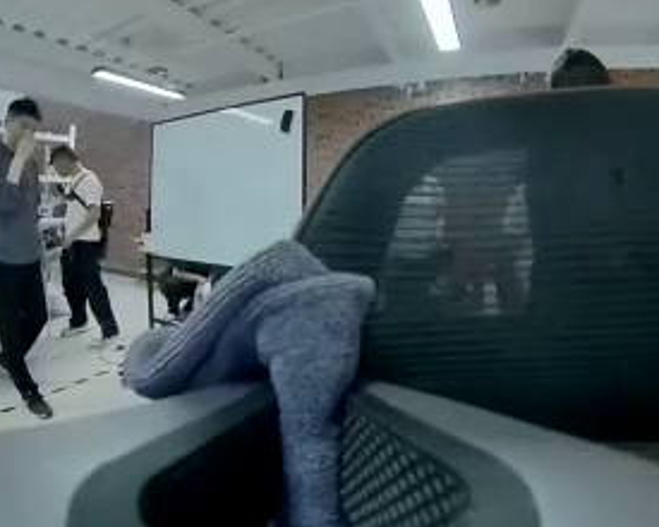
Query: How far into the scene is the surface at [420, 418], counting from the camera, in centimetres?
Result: 8.5 centimetres
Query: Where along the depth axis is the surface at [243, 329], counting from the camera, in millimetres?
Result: 98 millimetres
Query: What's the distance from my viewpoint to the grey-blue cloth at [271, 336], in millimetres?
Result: 96 millimetres
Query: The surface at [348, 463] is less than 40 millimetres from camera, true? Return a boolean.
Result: false
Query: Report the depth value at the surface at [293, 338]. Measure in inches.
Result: 3.8 inches
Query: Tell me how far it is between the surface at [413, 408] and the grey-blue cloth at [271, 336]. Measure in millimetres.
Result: 40 millimetres
